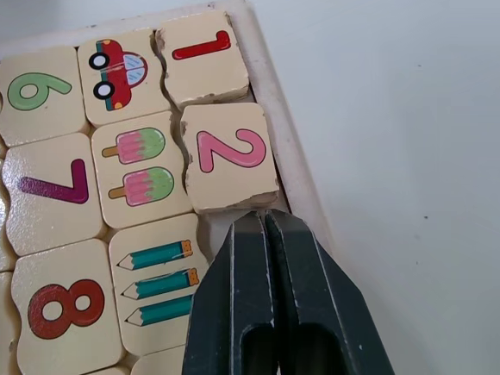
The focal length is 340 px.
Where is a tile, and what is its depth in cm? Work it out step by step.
Pixel: (62, 288)
Endpoints: (22, 320), (115, 305)
Apparent size = sqrt((115 - 22)^2 + (320 - 305)^2) = 94 px
Physical size: about 2.6 cm
Distance = focal length * physical size / apparent size = 340 * 2.6 / 94 = 9.4 cm
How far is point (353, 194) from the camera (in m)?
0.11
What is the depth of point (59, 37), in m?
0.13
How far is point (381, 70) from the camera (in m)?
0.12
